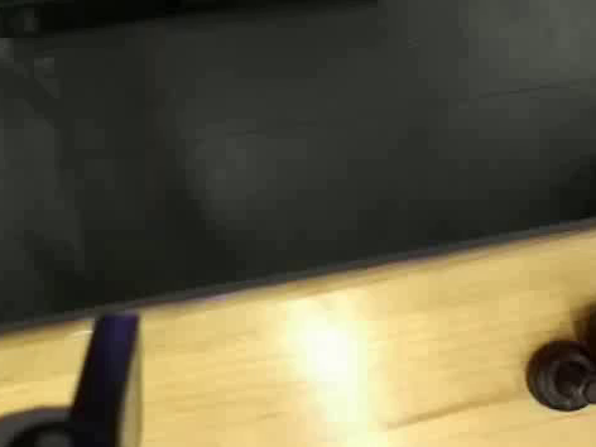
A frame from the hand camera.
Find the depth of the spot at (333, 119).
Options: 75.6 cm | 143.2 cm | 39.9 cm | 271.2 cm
143.2 cm
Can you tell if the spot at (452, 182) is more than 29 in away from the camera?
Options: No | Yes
Yes
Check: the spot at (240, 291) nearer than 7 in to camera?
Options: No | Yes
No
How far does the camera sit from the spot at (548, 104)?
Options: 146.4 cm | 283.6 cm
146.4 cm
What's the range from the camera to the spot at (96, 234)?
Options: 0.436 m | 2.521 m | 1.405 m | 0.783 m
1.405 m
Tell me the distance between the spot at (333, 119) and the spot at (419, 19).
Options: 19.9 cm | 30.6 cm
19.9 cm
